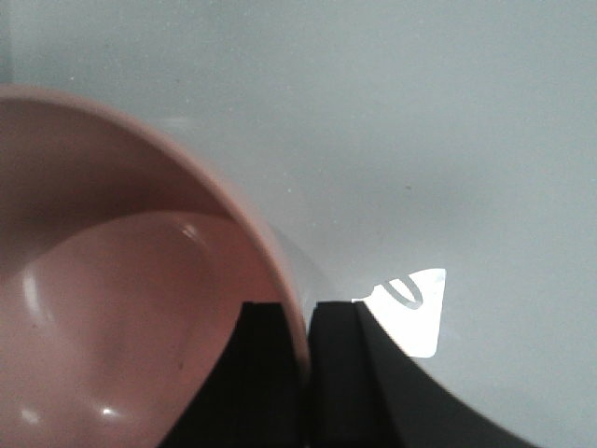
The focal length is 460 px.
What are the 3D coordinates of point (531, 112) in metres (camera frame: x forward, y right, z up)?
(0.166, 0.084, 0.036)

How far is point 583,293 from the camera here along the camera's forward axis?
17.4 cm

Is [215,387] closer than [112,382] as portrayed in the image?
Yes

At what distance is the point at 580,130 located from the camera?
16.6cm

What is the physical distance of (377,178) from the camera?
17.0 centimetres

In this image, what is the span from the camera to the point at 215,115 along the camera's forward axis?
168mm

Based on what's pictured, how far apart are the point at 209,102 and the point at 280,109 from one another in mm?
26

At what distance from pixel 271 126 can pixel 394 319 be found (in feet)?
0.284

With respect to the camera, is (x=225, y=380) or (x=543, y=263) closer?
(x=225, y=380)

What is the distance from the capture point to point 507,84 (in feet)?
0.540

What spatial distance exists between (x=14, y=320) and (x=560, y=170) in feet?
0.655

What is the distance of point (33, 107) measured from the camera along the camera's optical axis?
120 mm

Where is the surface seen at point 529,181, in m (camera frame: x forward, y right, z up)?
(0.169, 0.085, 0.011)

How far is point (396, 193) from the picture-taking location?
6.71 inches

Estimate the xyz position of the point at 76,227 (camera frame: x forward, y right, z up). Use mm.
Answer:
(163, -77, -5)

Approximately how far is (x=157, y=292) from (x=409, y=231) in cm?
9.5

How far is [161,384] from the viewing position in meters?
0.164

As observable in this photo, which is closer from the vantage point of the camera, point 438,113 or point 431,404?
point 431,404

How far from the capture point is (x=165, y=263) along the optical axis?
16.5 cm

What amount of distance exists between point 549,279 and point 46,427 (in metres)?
0.185

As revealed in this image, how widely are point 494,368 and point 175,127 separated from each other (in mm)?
152
